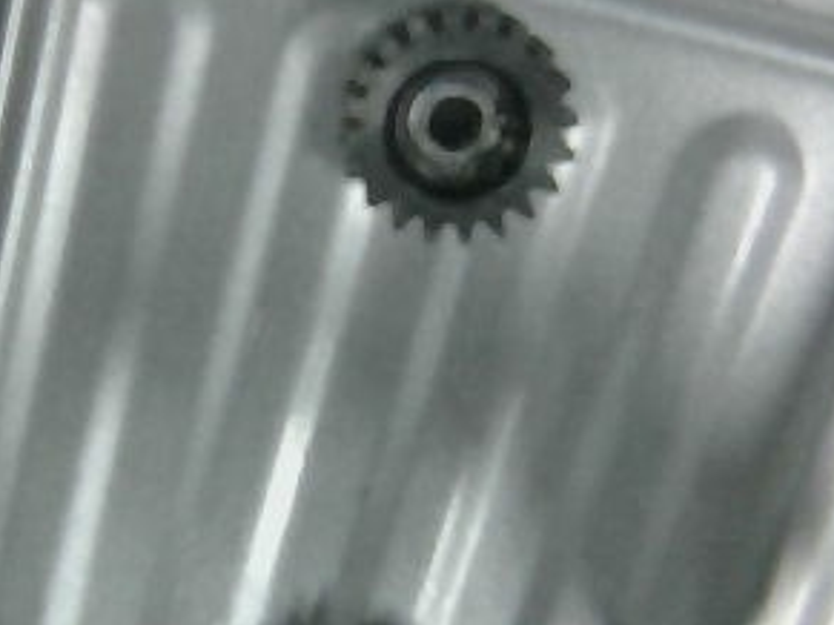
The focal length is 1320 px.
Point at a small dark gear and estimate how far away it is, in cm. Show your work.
Pixel: (459, 118)
Edges: (442, 224), (477, 0)
Size in pixels = sqrt((477 - 442)^2 + (224 - 0)^2) = 227 px
Actual size: about 2.0 cm
Distance = focal length * actual size / size in pixels = 1320 * 2.0 / 227 = 11.6 cm
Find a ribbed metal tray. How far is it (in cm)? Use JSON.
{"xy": [792, 428], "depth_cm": 13.4}
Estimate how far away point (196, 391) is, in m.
0.137
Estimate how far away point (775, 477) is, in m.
0.136
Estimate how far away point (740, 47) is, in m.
0.124
